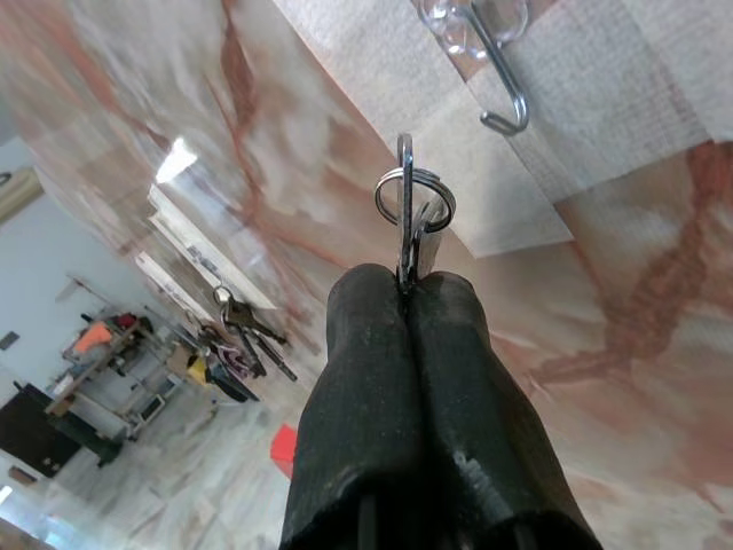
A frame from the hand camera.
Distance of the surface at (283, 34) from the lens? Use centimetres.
11.9 centimetres
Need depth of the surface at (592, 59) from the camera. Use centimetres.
7.5 centimetres
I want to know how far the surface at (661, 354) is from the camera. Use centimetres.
11.6 centimetres
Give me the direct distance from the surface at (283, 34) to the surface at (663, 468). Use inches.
6.8 inches
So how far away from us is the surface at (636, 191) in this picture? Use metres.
0.087 metres
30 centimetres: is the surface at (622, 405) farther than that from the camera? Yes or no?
no
